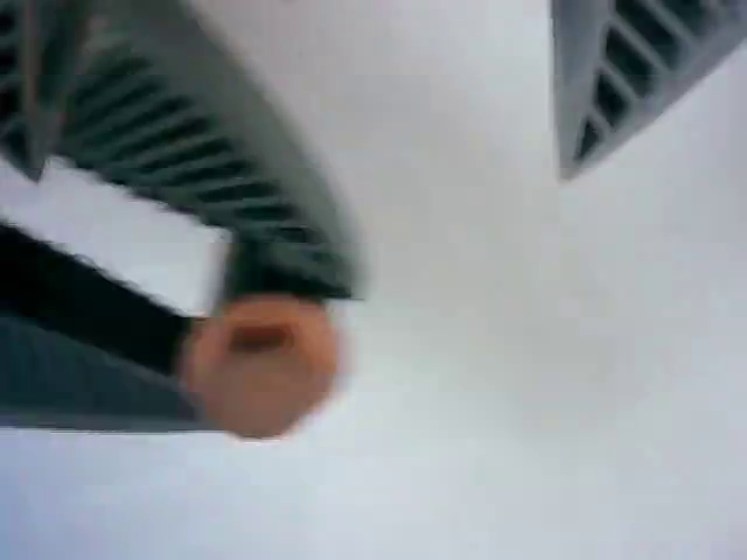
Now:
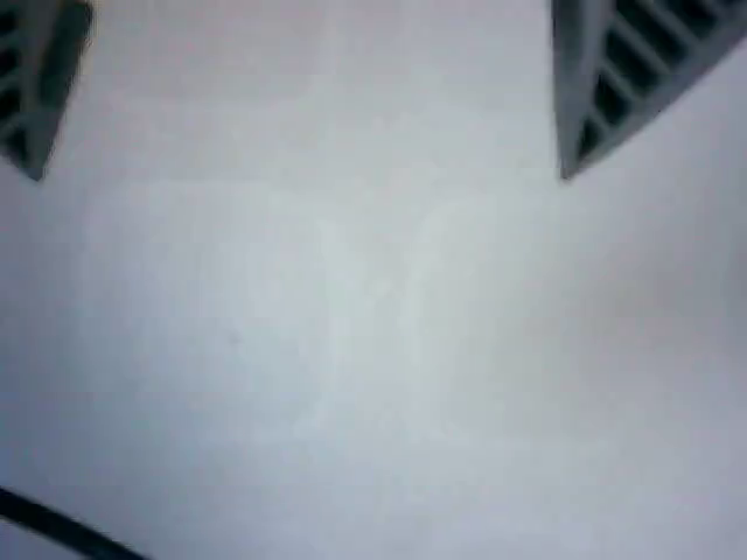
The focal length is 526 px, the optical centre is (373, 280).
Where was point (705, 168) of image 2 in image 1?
[459, 192]
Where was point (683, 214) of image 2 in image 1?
[450, 234]
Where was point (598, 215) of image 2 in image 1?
[380, 253]
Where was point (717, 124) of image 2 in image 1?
[459, 152]
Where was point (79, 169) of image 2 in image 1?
out of view
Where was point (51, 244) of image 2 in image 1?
out of view
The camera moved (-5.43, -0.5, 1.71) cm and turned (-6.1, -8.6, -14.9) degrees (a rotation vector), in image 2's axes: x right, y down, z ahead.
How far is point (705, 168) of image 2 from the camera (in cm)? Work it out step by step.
Match in image 1: (459, 192)
Lens distortion: small
Without the rotation = (459, 192) rotated by (6.1, 8.6, 14.9) degrees = (574, 166)
Shift in x = 574 - 705 = -131 px
Pixels from centre = 574 - 373 = 201 px
Depth = (focal length · move right - pixels from centre · move ahead) / shift = (526 · (-5.43) - 201 · 1.71) / (-131) = (-2856.18 - 343.71) / (-131) = -3199.89 / (-131) = 24.4 cm
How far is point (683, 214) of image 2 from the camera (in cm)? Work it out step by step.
Match in image 1: (450, 234)
Lens distortion: small
Without the rotation = (450, 234) rotated by (6.1, 8.6, 14.9) degrees = (551, 208)
Shift in x = 551 - 683 = -132 px
Pixels from centre = 551 - 373 = 178 px
Depth = (focal length · move right - pixels from centre · move ahead) / shift = (526 · (-5.43) - 178 · 1.71) / (-132) = (-2856.18 - 304.38) / (-132) = -3160.56 / (-132) = 23.9 cm
